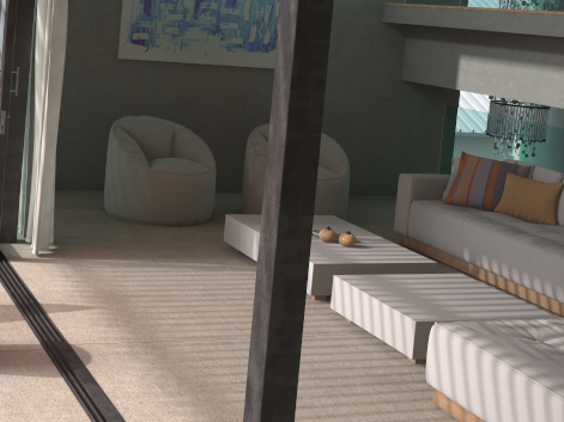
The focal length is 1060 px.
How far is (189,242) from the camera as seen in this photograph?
316 inches

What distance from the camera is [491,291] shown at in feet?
21.1

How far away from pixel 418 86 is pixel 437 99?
274 mm

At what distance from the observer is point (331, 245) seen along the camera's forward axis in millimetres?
7219

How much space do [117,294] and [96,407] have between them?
69.0 inches

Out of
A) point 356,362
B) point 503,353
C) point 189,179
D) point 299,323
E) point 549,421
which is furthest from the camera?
point 189,179

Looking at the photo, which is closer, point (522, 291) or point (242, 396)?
point (242, 396)

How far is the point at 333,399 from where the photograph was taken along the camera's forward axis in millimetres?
5105

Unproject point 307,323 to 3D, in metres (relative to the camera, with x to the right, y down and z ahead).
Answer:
(0.14, 0.64, 6.27)

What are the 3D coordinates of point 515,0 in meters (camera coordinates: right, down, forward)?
(1.99, -1.80, 9.04)

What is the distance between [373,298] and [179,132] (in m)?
3.55

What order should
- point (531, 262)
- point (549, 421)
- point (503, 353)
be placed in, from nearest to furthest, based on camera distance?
point (549, 421), point (503, 353), point (531, 262)

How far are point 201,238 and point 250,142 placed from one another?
1.29 metres

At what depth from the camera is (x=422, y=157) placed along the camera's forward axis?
36.5ft

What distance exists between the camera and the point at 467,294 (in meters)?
6.30

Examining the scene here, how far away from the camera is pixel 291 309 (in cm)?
338

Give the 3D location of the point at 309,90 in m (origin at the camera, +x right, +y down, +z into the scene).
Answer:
(0.09, -0.37, 3.25)

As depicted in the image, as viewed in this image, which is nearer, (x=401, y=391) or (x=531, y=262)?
(x=401, y=391)

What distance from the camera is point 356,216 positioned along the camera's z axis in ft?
31.8

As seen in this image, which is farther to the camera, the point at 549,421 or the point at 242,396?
the point at 242,396

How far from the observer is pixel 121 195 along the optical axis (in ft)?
27.8

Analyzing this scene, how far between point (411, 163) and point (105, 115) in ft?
10.9

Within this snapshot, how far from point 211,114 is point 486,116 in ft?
8.80
